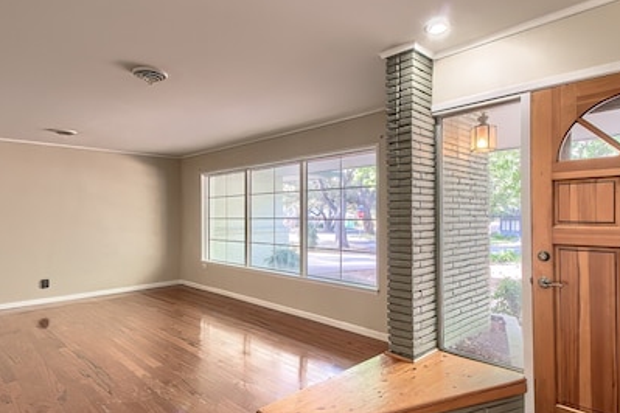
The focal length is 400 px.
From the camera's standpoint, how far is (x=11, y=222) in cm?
589

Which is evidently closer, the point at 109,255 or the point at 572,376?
the point at 572,376

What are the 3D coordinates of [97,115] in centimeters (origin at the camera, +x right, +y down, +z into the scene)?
(-237, -101, 452)

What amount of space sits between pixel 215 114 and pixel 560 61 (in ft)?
11.0

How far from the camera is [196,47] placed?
9.01 feet

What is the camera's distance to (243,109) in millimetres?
4330

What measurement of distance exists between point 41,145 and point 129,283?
261 cm

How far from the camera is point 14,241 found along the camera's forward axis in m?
5.92

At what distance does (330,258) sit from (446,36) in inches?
121

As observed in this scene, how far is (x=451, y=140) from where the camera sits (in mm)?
2999

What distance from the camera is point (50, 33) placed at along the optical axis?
2531mm

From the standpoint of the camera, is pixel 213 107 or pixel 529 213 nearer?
pixel 529 213

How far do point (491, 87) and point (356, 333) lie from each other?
119 inches

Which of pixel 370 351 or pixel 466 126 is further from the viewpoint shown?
pixel 370 351

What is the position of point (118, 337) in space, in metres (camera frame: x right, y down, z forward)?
(-2.12, 1.46, 4.45)

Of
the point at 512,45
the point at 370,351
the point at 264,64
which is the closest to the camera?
the point at 512,45

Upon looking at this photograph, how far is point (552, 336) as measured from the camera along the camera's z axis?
7.43 feet

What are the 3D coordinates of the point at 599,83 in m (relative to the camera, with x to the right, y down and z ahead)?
(1.58, -0.67, 2.14)

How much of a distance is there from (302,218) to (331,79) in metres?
2.32

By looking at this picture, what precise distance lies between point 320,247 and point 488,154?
255 cm

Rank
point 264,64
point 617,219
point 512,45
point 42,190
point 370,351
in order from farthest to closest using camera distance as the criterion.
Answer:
point 42,190 > point 370,351 > point 264,64 > point 512,45 > point 617,219

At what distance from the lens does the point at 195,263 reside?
7.35m

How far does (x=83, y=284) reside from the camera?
6.51 m
